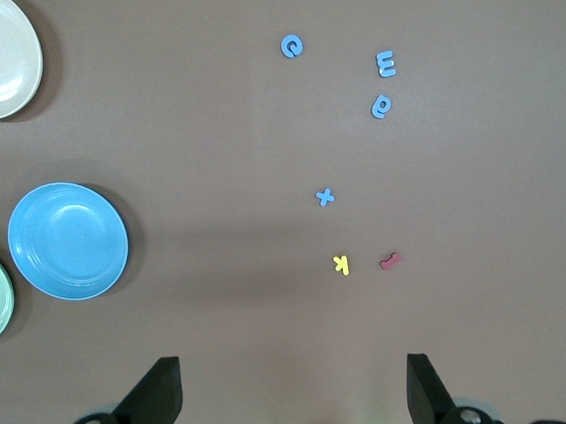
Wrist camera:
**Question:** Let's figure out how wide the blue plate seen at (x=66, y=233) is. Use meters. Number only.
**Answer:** 0.20

